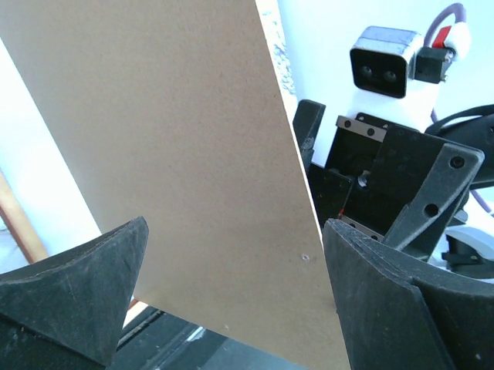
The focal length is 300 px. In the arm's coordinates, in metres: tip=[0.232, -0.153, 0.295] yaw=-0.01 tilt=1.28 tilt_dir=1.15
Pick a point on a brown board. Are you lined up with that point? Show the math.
Brown board: at (157, 96)
Where the gripper would land if it went straight down: (29, 239)
Gap right in the picture ≈ -0.013 m (as if seen from straight overhead; perspective puts the point's pixel right of the landing spot)
Gap up in the picture ≈ 0.083 m
Picture right, in the arm's axes = (cos(yaw), sin(yaw)) = (cos(-0.01), sin(-0.01)) = (1.000, -0.010)
Picture up, in the arm's axes = (-sin(yaw), cos(yaw)) = (0.010, 1.000)
Move = gap right × picture right + gap up × picture up = -0.013 × (1.000, -0.010) + 0.083 × (0.010, 1.000) = (-0.012, 0.083) m
New position = tip + move = (0.232, -0.153) + (-0.012, 0.083) = (0.220, -0.070) m
Distance to move = √((-0.012)² + 0.083²) = 0.084 m
Lined up (within 0.02 m)? 0.084 ≥ 0.02, so no
